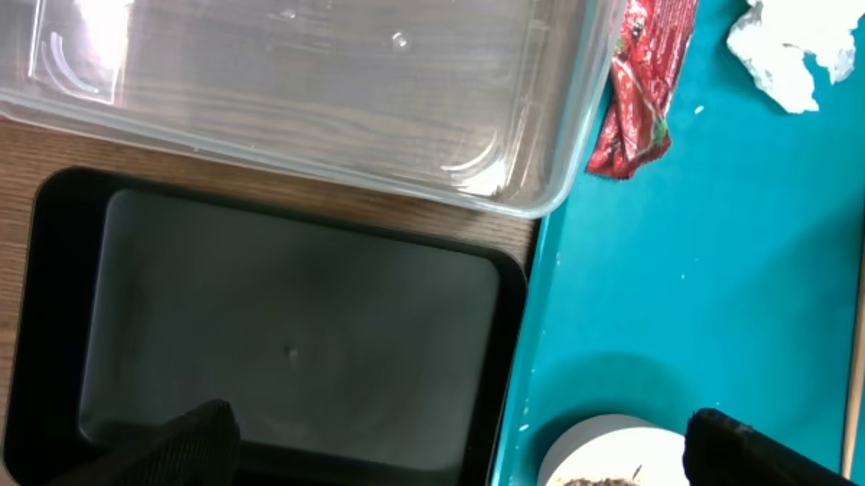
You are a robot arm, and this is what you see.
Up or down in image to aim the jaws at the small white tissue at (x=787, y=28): up
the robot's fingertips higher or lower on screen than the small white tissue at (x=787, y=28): lower
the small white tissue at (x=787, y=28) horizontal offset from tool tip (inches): right by 7.4
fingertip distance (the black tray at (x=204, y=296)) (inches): 10.3
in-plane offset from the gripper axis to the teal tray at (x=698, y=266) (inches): right by 6.2, down by 2.7
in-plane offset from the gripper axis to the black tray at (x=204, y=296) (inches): left by 6.5, down by 3.1
